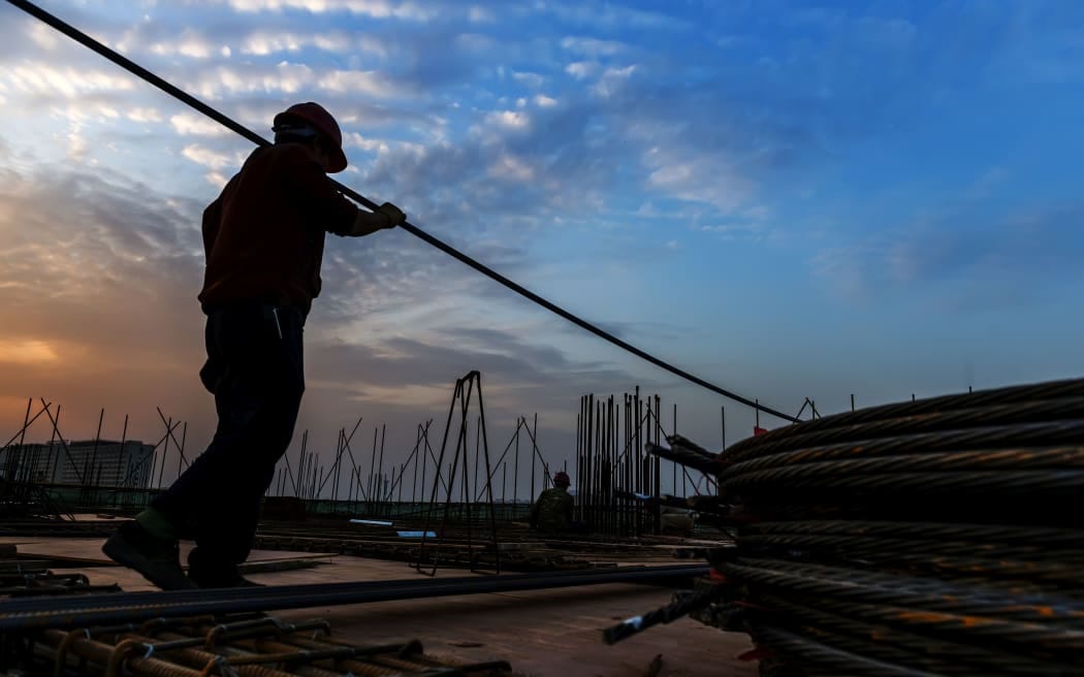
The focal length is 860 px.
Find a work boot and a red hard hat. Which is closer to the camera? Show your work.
Work boot: at (148, 555), depth: about 262.4 cm
Red hard hat: at (321, 126), depth: about 328.6 cm
Depths: 262.4 < 328.6
Closer to the camera: work boot
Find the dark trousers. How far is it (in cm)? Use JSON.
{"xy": [240, 433], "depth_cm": 273.5}
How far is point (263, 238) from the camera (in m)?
2.956
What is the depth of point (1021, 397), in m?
1.598
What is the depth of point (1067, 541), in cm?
149.9
